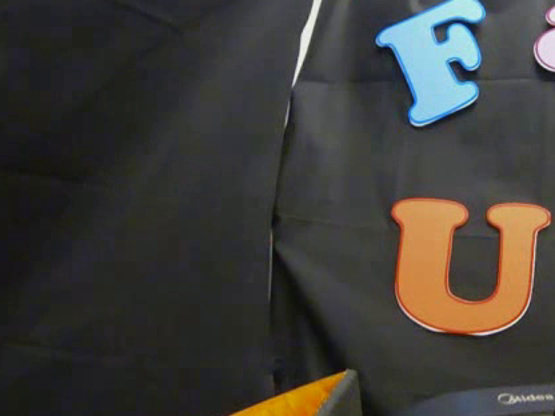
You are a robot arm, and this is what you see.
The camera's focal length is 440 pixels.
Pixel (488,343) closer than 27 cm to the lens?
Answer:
nope
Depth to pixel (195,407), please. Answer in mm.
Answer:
approximately 780 mm
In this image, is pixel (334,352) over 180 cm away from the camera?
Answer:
nope
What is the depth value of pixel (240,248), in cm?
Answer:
approximately 89 cm
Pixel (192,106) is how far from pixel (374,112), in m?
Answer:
approximately 0.39 m
